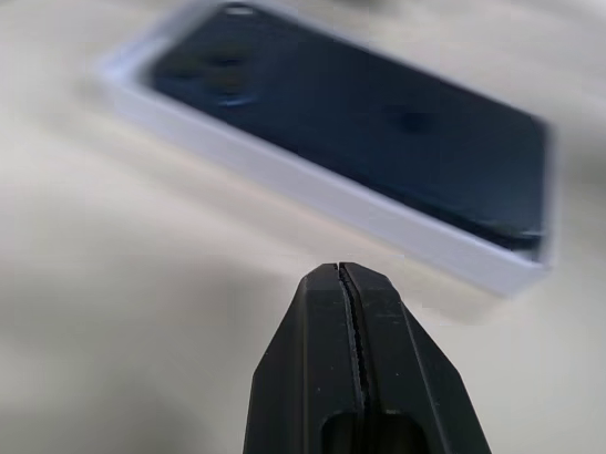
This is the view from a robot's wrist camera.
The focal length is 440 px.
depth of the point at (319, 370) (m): 0.060
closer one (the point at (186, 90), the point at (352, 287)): point at (352, 287)
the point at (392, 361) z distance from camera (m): 0.062
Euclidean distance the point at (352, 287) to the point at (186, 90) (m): 0.114
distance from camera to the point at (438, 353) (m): 0.067
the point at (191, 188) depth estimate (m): 0.154
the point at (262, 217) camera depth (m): 0.152
